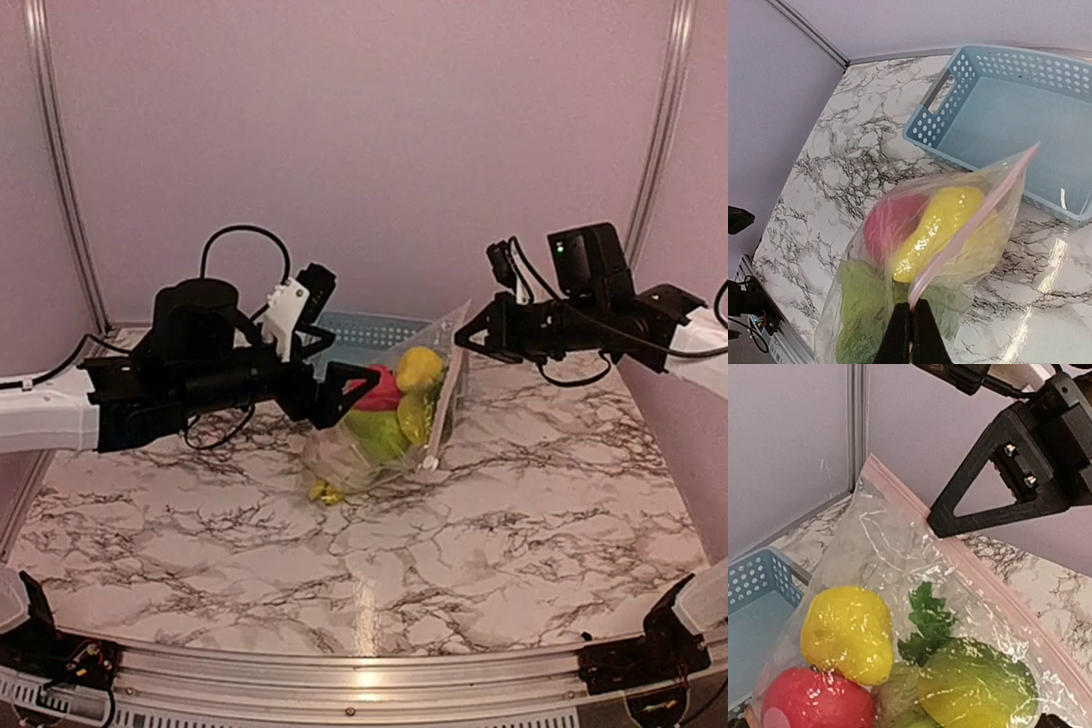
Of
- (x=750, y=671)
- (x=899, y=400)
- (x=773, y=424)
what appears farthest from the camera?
(x=899, y=400)

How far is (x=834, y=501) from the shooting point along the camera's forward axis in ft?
2.609

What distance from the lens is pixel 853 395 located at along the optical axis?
2.437 ft

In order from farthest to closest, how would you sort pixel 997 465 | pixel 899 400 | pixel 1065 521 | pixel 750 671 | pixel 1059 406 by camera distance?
pixel 899 400 > pixel 1065 521 > pixel 750 671 > pixel 997 465 > pixel 1059 406

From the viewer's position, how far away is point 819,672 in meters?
0.203

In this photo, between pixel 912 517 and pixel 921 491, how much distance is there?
60.1cm

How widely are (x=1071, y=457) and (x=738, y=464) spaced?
55.8 cm

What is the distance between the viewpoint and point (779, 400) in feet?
1.916

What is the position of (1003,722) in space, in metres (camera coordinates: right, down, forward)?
(0.051, 0.094, 0.168)

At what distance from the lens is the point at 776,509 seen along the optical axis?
0.678m

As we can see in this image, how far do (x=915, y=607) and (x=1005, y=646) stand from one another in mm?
59

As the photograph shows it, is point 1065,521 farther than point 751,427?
Yes

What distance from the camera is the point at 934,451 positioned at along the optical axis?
0.736 m

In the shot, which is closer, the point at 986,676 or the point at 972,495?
the point at 986,676

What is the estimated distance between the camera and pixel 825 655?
8.13 inches

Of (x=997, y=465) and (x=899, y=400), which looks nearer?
(x=997, y=465)

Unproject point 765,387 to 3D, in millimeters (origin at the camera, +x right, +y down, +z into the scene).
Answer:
(-253, -286, 546)

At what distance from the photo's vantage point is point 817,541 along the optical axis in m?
0.658

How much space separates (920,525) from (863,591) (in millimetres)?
55

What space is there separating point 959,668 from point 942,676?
0.037 ft

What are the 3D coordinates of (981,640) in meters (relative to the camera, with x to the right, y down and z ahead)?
(0.040, 0.052, 0.189)

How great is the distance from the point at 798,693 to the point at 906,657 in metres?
0.070

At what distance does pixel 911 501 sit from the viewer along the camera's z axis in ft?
0.705
